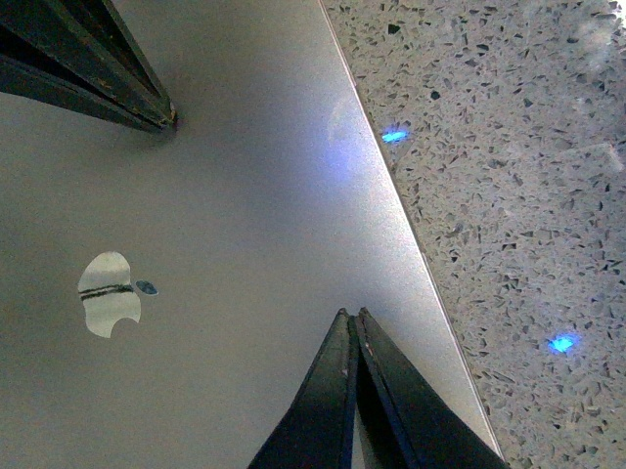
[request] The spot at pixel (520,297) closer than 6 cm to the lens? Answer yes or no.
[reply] no
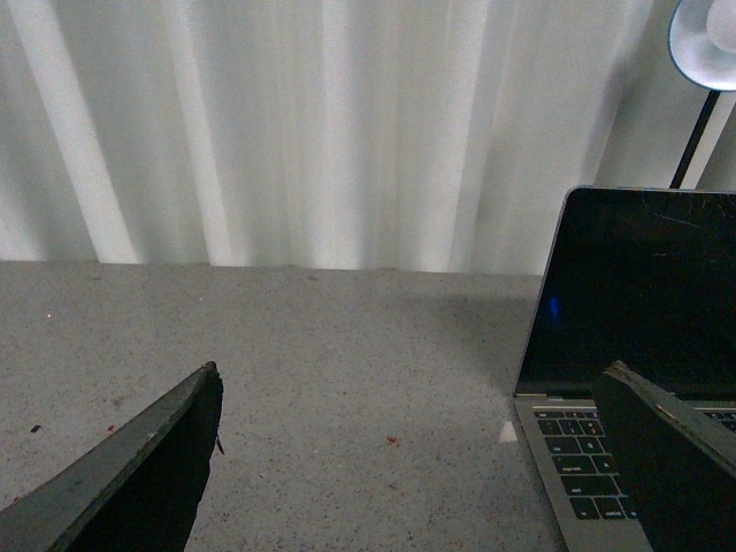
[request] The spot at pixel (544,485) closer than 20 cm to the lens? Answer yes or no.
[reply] no
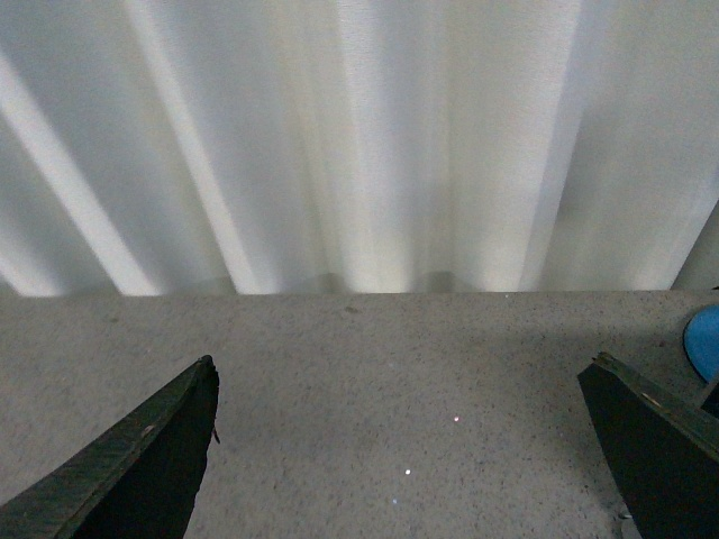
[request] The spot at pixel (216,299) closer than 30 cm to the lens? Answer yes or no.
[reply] no
